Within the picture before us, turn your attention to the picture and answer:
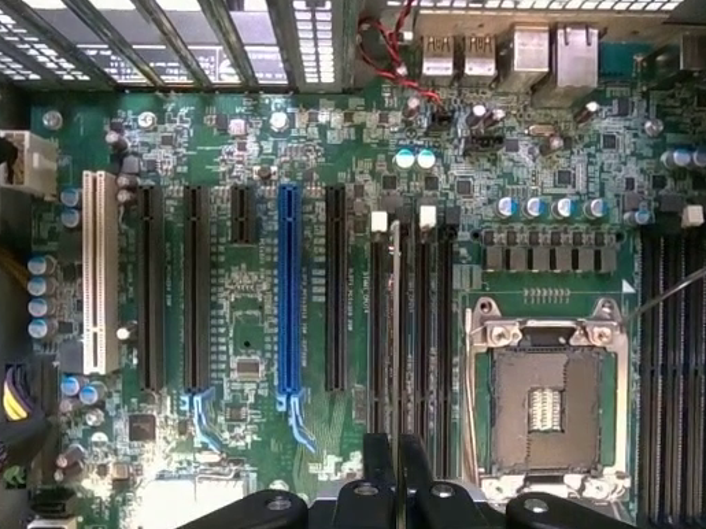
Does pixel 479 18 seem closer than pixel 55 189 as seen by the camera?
Yes

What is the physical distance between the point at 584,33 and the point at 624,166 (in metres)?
0.064

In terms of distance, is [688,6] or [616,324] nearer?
[688,6]

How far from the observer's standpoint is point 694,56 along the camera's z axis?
0.736 ft

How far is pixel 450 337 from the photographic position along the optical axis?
0.788ft

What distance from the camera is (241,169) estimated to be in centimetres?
24.2

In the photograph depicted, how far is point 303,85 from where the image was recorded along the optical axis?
0.767 feet

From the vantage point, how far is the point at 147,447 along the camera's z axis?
238 mm

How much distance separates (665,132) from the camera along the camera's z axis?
24.8cm

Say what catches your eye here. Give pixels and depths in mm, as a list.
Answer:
- glossy green motherboard [243,362]: 240 mm
- square silver socket [544,410]: 242 mm
- ram [394,335]: 234 mm

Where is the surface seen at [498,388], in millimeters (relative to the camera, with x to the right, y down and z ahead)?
(65, 56, 241)

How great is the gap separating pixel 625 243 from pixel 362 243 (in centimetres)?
12.0

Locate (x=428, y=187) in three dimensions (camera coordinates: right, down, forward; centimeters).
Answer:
(3.4, -3.4, 24.3)

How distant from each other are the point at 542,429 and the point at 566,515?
6.18 inches

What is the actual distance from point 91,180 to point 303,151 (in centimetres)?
9.0

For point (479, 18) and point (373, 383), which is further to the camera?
point (373, 383)

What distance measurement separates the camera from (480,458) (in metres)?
0.239

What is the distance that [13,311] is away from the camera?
0.231m
